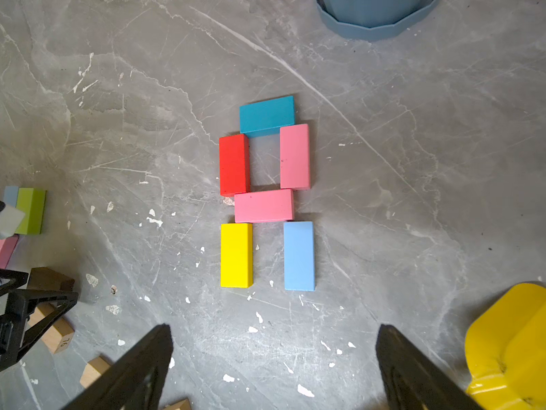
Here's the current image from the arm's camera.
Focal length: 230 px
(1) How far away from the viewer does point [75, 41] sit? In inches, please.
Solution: 14 inches from the camera.
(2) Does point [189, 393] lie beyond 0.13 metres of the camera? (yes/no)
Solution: yes
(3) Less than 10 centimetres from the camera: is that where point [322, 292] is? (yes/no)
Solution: no
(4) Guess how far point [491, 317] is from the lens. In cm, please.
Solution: Looks like 18 centimetres.
